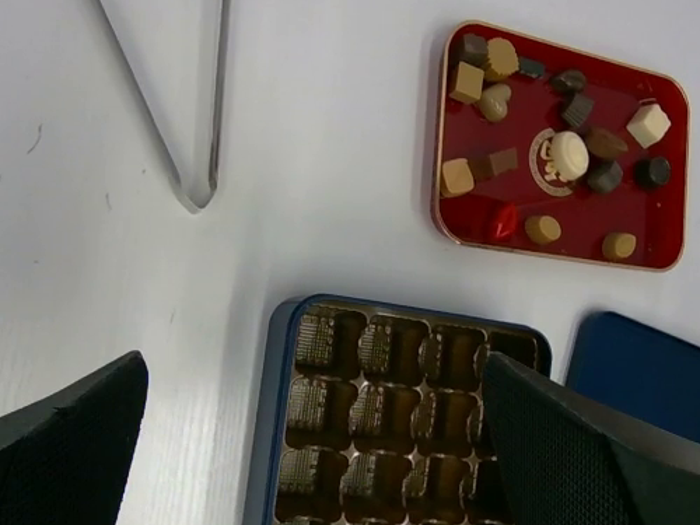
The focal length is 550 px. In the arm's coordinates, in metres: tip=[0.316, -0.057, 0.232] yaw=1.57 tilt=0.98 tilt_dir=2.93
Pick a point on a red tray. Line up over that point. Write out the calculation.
Red tray: at (660, 223)
Spot straight below the gripper: (214, 353)
Error right in the picture ≈ 0.380 m
Error up in the picture ≈ 0.111 m
Picture right, in the arm's axes = (cos(yaw), sin(yaw)) = (cos(1.57), sin(1.57)) = (0.001, 1.000)
Picture up, in the arm's axes = (-sin(yaw), cos(yaw)) = (-1.000, 0.001)
Move = error right × picture right + error up × picture up = 0.380 × (0.001, 1.000) + 0.111 × (-1.000, 0.001) = (-0.111, 0.380) m
Target = tip + move = (0.316, -0.057) + (-0.111, 0.380) = (0.205, 0.323) m
Distance to move = √((-0.111)² + 0.380²) = 0.396 m
Lined up to begin with (within 0.02 m)? 0.396 ≥ 0.02, so no
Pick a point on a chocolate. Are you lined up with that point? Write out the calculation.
Chocolate: at (567, 153)
Spot straight below the gripper: (214, 353)
Error right in the picture ≈ 0.271 m
Error up in the picture ≈ 0.157 m
Picture right, in the arm's axes = (cos(yaw), sin(yaw)) = (cos(1.57), sin(1.57)) = (0.001, 1.000)
Picture up, in the arm's axes = (-sin(yaw), cos(yaw)) = (-1.000, 0.001)
Move = error right × picture right + error up × picture up = 0.271 × (0.001, 1.000) + 0.157 × (-1.000, 0.001) = (-0.157, 0.271) m
Target = tip + move = (0.316, -0.057) + (-0.157, 0.271) = (0.159, 0.214) m
Distance to move = √((-0.157)² + 0.271²) = 0.313 m
Lined up (within 0.02 m)? 0.313 ≥ 0.02, so no
